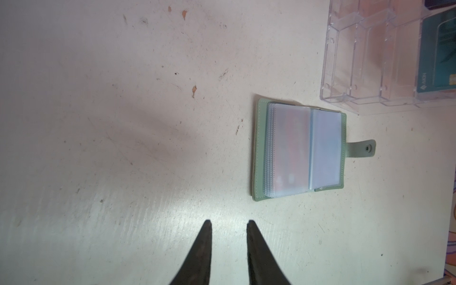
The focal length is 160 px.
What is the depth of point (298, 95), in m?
0.205
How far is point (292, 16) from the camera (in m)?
0.196
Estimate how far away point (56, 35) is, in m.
0.109
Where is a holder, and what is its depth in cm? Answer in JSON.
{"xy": [258, 148], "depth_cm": 17.3}
